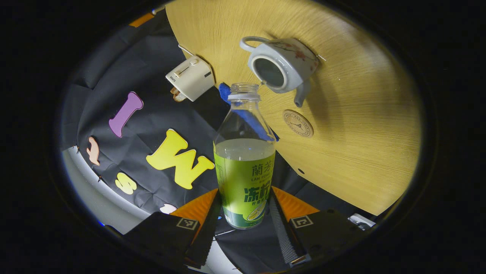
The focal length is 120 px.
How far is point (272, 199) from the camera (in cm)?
11.1
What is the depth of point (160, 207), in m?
0.594
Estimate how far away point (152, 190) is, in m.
0.566
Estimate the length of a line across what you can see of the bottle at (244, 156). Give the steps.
Physical size ≈ 5.2 cm
Edges: (214, 156), (275, 156)
Size in the image = 275 - 214 = 61 px
